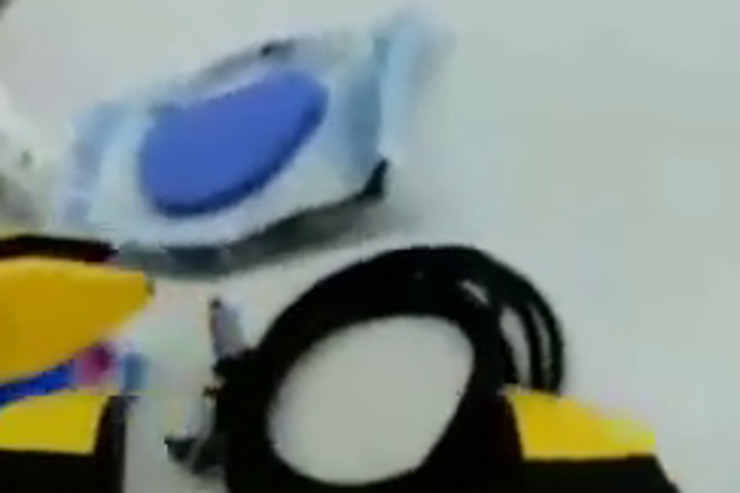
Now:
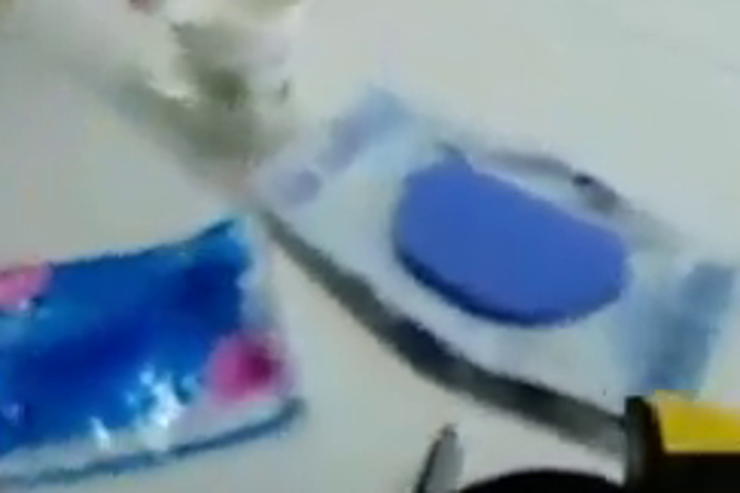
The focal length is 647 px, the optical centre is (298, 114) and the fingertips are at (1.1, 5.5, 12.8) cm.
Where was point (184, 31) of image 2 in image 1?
out of view
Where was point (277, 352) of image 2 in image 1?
[104, 337]
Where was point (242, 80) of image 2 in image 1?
out of view
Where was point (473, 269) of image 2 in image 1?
[208, 177]
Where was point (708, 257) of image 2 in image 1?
[382, 31]
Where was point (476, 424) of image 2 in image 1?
[248, 285]
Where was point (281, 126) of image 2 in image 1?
[42, 182]
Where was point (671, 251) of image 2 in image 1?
[351, 50]
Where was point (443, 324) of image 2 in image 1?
[198, 233]
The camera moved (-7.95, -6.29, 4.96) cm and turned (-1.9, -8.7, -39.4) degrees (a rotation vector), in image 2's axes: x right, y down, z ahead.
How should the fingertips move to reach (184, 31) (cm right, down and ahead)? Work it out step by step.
Same point in image 1: out of view, so can't triangulate
Estimated depth: about 31.3 cm
Right of the camera = (x - centre x) * depth / focal length = (184 - 298) * 31.3 / 647 = -5.5 cm
Down from the camera = (y - centre y) * depth / focal length = (31 - 114) * 31.3 / 647 = -4.0 cm
From the fingertips = (right, down, depth) - fingertips = (-5.5, -4.0, 31.3) - (1.1, 5.5, 12.8) = (-6.6, -9.5, 18.5) cm
Between the fingers? no
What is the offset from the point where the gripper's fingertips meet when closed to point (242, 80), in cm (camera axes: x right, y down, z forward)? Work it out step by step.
Same point in image 1: out of view, so can't triangulate
Estimated depth: about 31.9 cm
Right of the camera = (x - centre x) * depth / focal length = (242 - 298) * 31.9 / 647 = -2.8 cm
Down from the camera = (y - centre y) * depth / focal length = (80 - 114) * 31.9 / 647 = -1.7 cm
From the fingertips = (right, down, depth) - fingertips = (-2.8, -1.7, 31.9) - (1.1, 5.5, 12.8) = (-3.9, -7.2, 19.1) cm
Between the fingers? no
